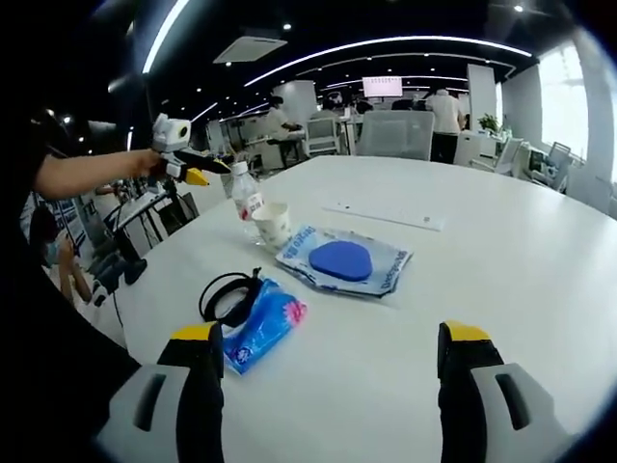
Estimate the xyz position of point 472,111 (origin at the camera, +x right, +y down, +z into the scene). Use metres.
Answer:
(3.459, -2.904, 3.165)

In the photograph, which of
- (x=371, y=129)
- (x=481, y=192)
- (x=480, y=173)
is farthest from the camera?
(x=371, y=129)

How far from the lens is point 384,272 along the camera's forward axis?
0.962ft

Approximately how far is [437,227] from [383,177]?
13.91 inches

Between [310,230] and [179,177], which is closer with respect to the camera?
[179,177]

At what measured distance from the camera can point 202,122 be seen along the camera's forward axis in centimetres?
438.2

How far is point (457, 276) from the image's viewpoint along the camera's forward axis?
276 mm

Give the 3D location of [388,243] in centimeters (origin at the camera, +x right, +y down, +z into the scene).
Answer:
(12.2, 1.6, 37.7)

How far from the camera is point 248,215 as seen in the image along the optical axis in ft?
1.295

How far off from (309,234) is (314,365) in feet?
0.805

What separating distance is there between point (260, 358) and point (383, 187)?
1.864ft

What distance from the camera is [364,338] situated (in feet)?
0.743

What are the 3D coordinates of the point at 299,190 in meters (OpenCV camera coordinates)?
(-0.089, -0.156, 0.696)

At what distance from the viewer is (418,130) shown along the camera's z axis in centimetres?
87.7

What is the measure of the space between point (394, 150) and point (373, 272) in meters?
0.917

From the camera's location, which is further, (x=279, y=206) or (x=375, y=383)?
(x=279, y=206)

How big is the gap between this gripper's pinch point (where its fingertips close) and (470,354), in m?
0.086

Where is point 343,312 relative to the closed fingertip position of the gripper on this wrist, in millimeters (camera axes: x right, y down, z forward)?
(14, 50, 138)

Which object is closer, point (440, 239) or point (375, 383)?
point (375, 383)

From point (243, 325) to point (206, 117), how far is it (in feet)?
20.847

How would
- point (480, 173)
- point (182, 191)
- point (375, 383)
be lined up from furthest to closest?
point (182, 191), point (480, 173), point (375, 383)

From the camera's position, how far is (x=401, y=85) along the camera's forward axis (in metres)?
2.272

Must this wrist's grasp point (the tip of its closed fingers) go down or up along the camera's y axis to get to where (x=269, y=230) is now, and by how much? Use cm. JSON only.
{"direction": "up", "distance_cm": 6.5}

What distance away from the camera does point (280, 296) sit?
0.870 ft

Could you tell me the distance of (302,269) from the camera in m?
0.333

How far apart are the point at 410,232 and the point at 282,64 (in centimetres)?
522.6

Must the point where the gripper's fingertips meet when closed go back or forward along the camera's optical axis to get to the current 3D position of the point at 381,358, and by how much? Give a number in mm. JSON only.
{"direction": "forward", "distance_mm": 71}
